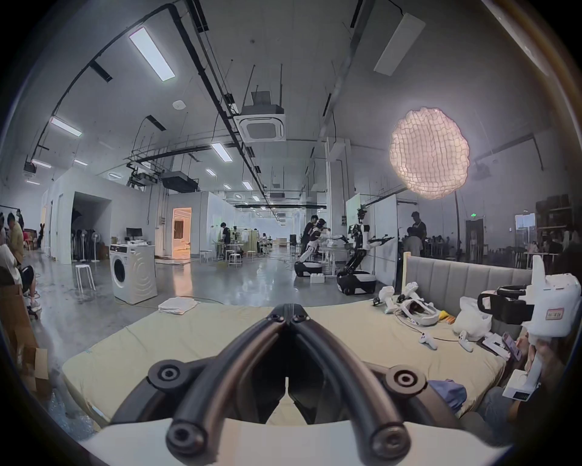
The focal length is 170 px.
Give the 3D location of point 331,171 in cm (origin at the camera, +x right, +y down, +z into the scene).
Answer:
(157.7, -245.2, 642.4)

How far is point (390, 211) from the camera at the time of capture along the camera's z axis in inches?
114.45

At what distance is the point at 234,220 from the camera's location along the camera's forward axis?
7.350 m

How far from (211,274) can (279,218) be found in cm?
417.3

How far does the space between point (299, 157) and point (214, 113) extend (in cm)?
446.5

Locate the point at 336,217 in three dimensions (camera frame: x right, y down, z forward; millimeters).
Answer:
(1688, -614, 6302)

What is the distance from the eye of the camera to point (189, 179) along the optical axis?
6027 millimetres

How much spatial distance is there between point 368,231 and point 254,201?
603.3 cm

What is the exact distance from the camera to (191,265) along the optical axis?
531.3cm

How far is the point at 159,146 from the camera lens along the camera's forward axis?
545.7 cm

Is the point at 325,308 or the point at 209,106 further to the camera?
the point at 209,106

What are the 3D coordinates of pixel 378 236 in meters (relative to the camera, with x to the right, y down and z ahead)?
(1.896, 0.067, 3.444)

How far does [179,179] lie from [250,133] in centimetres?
416.1

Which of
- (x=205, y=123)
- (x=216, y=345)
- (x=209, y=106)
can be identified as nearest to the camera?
(x=216, y=345)

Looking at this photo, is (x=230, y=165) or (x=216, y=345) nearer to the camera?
(x=216, y=345)

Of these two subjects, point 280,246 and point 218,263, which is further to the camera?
point 280,246

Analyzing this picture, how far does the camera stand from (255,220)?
7.510 meters

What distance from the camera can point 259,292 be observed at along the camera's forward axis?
3059mm

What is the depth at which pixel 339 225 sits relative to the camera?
20.506ft

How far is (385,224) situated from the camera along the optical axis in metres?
3.099

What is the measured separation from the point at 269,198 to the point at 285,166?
74.05 inches

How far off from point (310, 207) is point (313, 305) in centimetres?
573.3

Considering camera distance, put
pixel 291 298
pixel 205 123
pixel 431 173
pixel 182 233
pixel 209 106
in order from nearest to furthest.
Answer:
pixel 431 173, pixel 291 298, pixel 209 106, pixel 205 123, pixel 182 233
